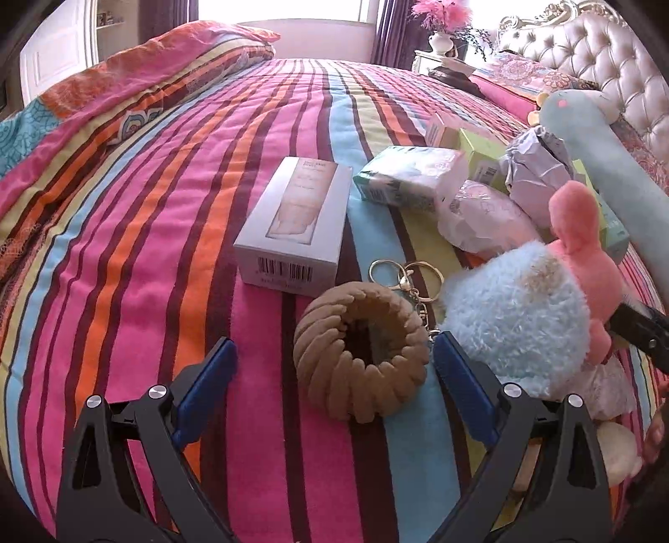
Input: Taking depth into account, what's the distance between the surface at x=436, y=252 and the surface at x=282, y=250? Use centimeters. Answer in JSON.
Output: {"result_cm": 9.9}
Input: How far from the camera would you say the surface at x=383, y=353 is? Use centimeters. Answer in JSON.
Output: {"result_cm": 11.2}
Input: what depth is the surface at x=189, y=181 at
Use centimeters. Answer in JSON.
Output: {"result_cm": 18.0}
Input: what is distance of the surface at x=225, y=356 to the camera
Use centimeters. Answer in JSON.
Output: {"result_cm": 9.4}
